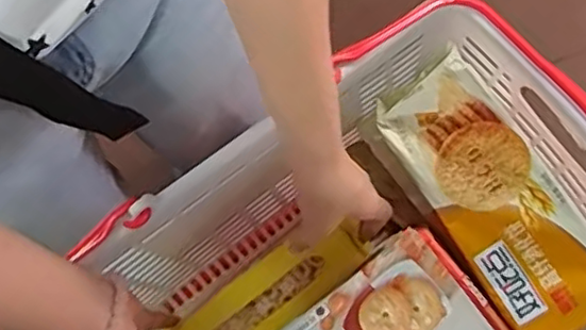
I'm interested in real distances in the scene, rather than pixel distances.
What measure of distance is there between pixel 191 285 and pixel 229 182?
0.184 meters

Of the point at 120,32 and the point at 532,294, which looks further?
the point at 532,294

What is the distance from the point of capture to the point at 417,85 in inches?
20.26

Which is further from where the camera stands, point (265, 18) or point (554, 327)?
point (554, 327)

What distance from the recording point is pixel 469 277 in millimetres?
519

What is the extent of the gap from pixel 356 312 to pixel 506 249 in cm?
12.6

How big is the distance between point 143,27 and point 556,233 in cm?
33.9

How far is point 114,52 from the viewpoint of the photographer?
0.461 meters

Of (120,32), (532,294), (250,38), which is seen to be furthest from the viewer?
(532,294)

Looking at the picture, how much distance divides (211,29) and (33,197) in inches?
7.31

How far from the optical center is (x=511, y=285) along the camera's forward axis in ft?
1.663

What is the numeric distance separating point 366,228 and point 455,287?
83mm

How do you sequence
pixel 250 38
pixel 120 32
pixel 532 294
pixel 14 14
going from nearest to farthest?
pixel 14 14
pixel 250 38
pixel 120 32
pixel 532 294

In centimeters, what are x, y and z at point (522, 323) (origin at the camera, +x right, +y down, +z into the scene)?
(17.8, 12.3, 50.3)

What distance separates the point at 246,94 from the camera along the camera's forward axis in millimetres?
633

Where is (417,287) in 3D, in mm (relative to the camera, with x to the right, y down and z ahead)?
(97, 95, 514)

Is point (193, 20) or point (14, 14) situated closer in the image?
point (14, 14)

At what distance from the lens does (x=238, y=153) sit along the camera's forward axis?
488 millimetres

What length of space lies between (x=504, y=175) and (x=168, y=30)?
27.7 cm

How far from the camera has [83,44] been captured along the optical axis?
1.415ft

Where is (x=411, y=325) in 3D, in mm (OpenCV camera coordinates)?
(91, 122, 510)

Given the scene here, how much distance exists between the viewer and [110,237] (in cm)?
48.5

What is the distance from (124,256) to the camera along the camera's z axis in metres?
0.510
